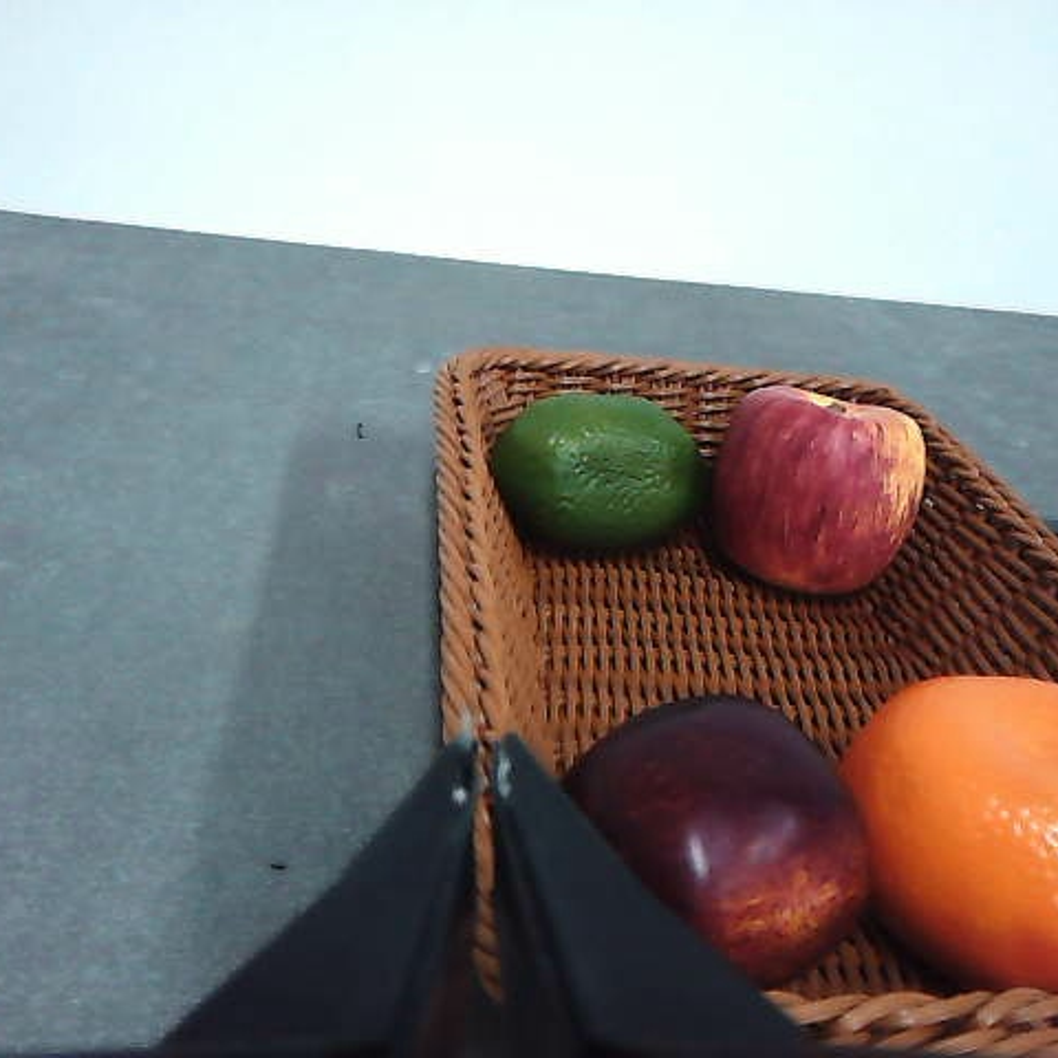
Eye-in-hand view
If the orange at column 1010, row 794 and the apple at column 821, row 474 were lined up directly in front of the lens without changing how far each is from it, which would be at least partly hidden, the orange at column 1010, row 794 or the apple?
the apple

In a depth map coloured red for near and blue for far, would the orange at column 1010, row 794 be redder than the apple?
yes

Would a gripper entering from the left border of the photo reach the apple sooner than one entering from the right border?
no

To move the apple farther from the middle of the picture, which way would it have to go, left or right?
right

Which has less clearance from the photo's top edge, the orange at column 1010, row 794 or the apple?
the apple

